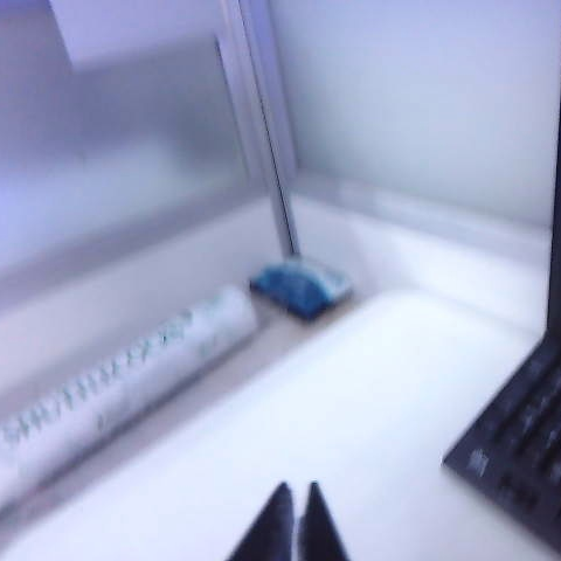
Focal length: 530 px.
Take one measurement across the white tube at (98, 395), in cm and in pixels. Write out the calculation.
True size ~ 6.5 cm
Edges: (82, 373), (119, 424)
Apparent size = sqrt((119 - 82)**2 + (424 - 373)**2) = 63 px
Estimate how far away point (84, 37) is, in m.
0.540
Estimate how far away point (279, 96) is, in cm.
69.6
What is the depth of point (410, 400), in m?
0.479
